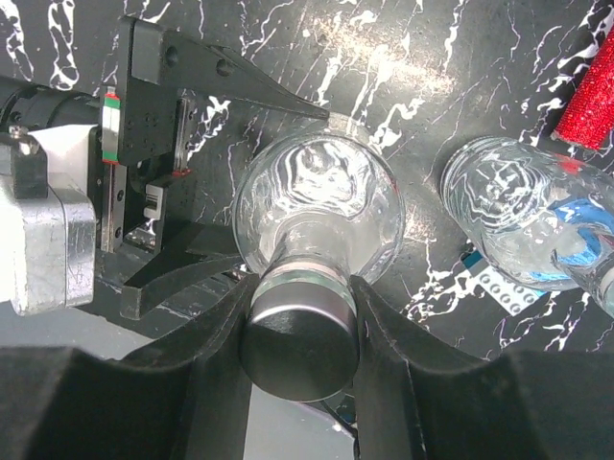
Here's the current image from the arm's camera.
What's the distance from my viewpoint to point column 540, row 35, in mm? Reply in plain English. It's about 326 mm away.
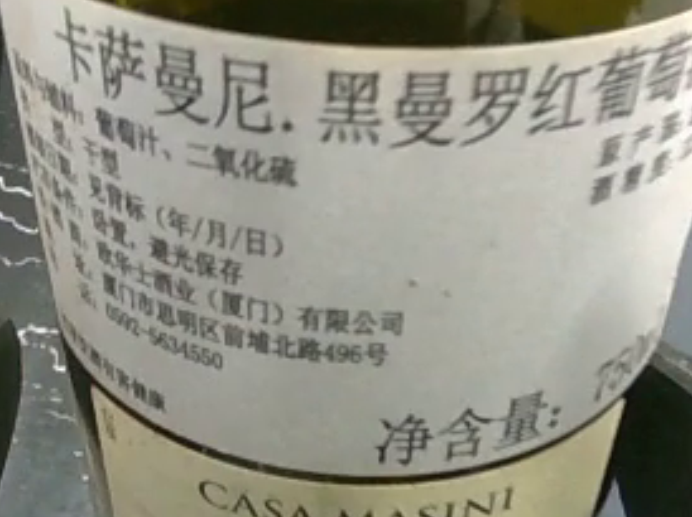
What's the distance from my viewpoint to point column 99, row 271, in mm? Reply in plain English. It's about 94 mm away.
